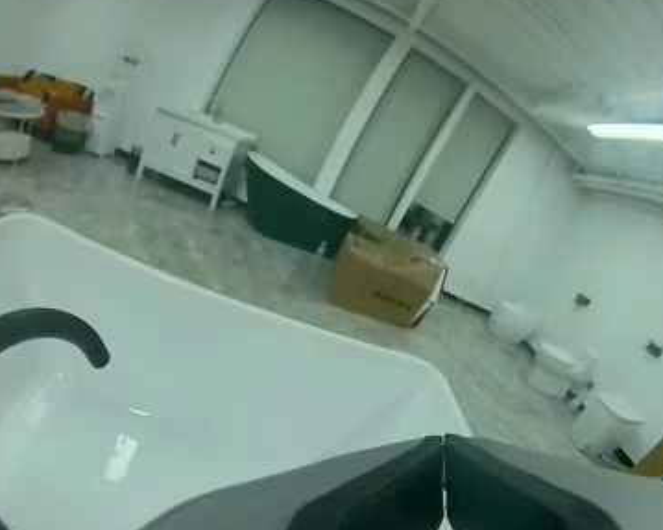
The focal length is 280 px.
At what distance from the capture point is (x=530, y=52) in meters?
1.991

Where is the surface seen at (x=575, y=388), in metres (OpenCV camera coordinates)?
(2.560, 1.348, 2.049)

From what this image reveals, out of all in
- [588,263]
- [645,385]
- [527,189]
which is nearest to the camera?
[645,385]

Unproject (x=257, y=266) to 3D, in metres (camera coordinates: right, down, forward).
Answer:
(-0.584, 0.010, 2.319)

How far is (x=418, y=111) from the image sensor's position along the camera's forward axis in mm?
3168

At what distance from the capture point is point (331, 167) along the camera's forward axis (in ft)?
11.050

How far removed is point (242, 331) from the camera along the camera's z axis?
0.797 metres

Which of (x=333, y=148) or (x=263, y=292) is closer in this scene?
(x=263, y=292)

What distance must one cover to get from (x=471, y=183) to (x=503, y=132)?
33.26 inches

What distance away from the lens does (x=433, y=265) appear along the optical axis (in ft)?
6.886

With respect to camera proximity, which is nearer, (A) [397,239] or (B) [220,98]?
(A) [397,239]

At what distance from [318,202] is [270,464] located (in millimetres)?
2239

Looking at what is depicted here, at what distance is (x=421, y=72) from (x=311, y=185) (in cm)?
192.8

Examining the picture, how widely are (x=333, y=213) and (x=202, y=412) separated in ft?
7.110

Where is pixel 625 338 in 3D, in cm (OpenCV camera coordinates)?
(292.9, 70.9, 173.2)

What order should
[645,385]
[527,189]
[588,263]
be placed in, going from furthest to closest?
[527,189] > [588,263] > [645,385]

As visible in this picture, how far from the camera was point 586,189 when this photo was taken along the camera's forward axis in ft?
9.586

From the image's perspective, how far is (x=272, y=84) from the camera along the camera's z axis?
3180 mm

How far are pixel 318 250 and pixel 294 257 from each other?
27.8 centimetres

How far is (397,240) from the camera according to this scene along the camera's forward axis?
2498 mm

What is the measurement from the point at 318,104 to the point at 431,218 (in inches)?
77.47

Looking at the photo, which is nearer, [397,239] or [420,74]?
[397,239]

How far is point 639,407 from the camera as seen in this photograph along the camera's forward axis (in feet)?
4.271
